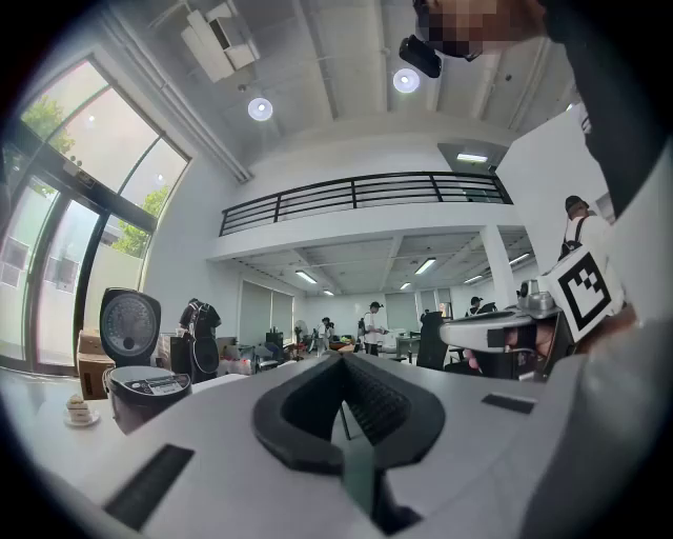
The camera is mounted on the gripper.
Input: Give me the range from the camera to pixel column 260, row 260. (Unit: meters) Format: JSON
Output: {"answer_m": 3.67}
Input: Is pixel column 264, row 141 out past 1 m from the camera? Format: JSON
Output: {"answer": true}
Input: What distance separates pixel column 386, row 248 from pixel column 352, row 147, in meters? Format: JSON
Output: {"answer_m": 2.31}
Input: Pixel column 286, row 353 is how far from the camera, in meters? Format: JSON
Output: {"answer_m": 4.65}
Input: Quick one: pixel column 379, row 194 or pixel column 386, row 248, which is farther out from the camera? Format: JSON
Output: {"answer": "pixel column 386, row 248"}
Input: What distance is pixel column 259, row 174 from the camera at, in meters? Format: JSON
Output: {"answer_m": 3.45}
